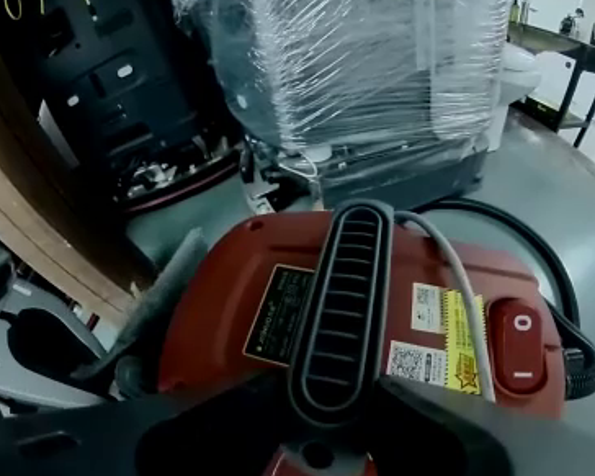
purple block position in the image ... No purple block visible
black hose pixel ... (550, 260)
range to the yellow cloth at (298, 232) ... Not in the image
